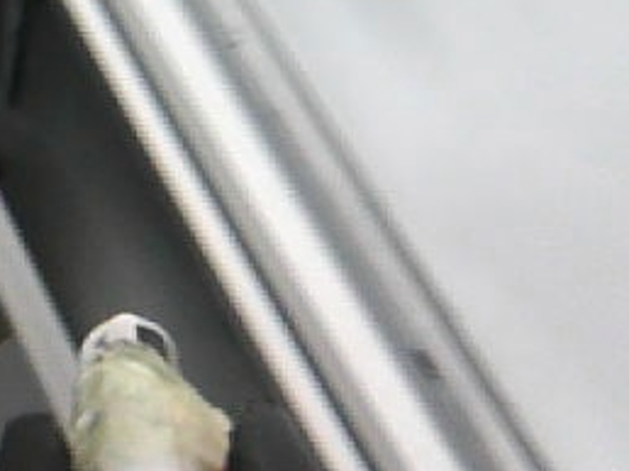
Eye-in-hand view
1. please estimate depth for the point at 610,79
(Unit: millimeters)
It's about 229 mm away.
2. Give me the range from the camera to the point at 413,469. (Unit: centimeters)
33.8 cm from the camera.
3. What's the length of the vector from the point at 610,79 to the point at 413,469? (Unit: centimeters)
roughly 14.6 cm
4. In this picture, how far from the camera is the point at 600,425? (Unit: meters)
Approximately 0.270 m.
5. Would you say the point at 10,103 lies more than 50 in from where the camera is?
no
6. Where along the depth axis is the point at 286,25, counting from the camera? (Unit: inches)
It's 12.5 in away.
